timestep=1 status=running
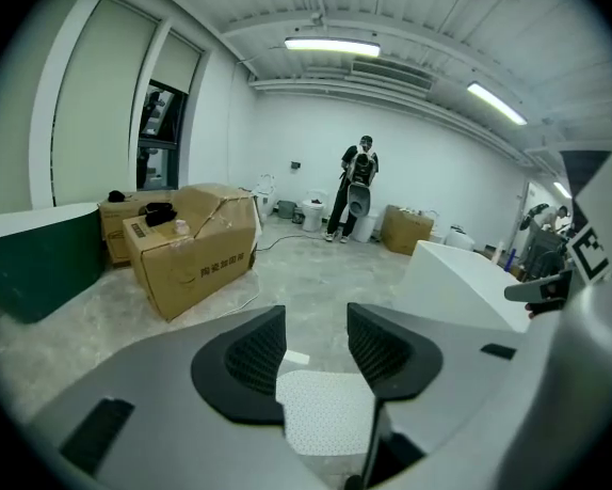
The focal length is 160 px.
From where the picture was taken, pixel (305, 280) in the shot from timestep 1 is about 138 centimetres away.
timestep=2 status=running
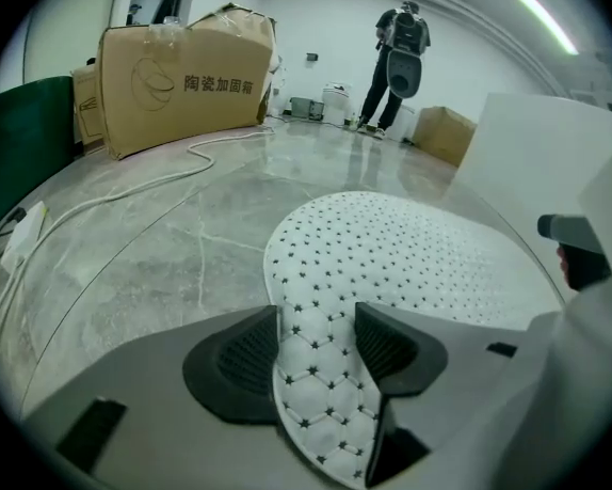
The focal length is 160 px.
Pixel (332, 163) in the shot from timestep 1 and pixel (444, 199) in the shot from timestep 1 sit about 236 centimetres from each other.
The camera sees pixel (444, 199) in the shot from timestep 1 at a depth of 247 centimetres.
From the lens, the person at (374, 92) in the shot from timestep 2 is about 107 centimetres away.
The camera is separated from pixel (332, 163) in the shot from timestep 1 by 271 centimetres.
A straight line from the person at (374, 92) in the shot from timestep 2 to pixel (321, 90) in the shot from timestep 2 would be 134 centimetres long.
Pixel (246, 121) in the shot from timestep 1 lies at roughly 244 centimetres from the camera.
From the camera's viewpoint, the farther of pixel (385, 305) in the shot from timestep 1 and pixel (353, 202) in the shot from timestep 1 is pixel (353, 202) in the shot from timestep 1.
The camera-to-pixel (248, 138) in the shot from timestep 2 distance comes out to 51 centimetres.
